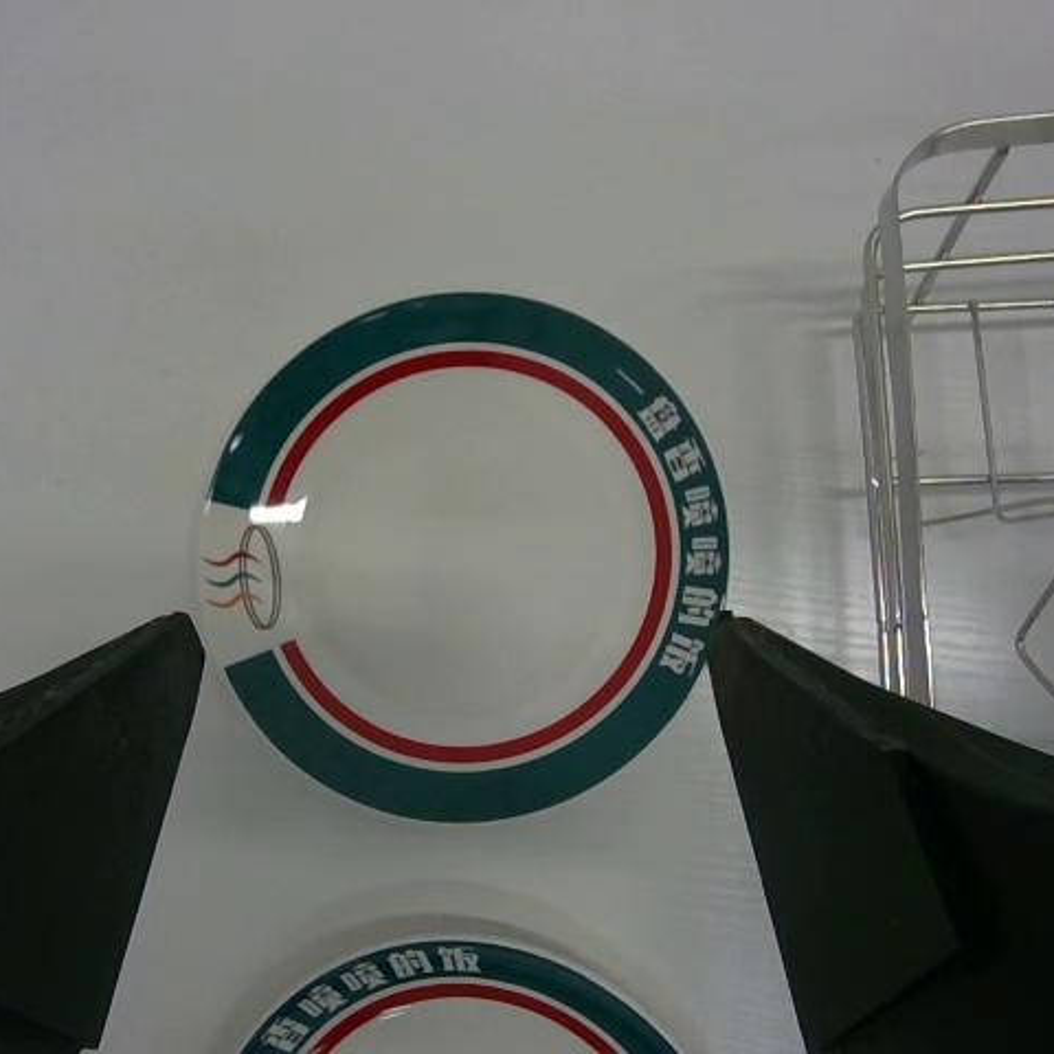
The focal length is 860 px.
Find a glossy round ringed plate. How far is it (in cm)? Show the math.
Position in the image: (464, 565)
Opposite edges: (464, 295), (464, 820)
Size in pixels = 820 - 295 = 525 px
Actual size ≈ 19.7 cm
Depth = focal length · actual size / size in pixels = 860 · 19.7 / 525 = 32.3 cm
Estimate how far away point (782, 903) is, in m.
0.116
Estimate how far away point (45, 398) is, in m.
0.375
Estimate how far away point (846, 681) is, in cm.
10.7
